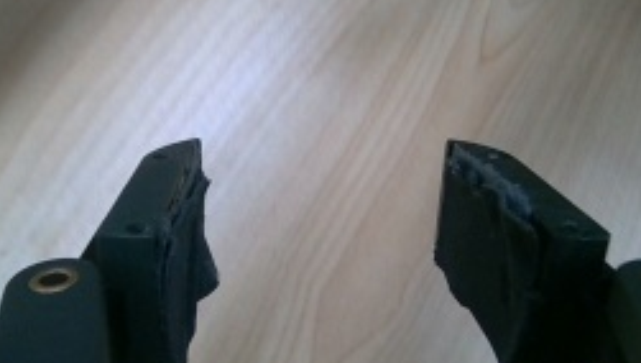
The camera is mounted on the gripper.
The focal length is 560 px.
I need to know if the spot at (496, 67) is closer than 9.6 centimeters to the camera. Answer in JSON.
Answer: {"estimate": false}
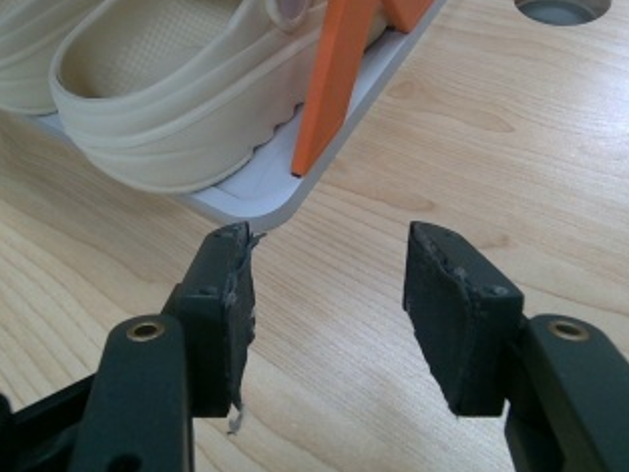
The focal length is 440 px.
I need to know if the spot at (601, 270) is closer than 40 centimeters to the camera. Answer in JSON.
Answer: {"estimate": true}
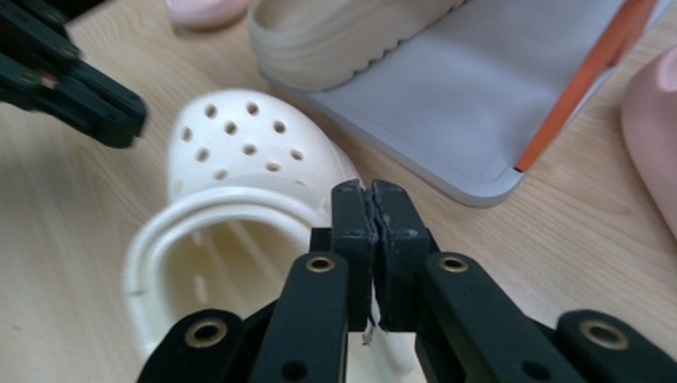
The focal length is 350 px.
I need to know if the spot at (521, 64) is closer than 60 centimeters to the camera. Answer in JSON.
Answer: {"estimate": true}
